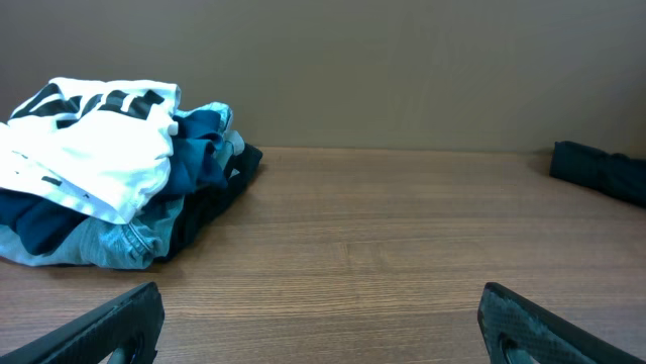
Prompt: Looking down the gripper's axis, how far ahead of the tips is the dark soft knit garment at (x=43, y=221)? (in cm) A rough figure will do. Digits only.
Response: 17

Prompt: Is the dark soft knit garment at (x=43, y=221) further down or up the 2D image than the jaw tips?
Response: up

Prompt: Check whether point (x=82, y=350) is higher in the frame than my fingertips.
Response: no

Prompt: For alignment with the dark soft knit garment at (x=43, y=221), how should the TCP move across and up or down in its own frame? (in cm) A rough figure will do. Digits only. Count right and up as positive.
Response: -25, -8

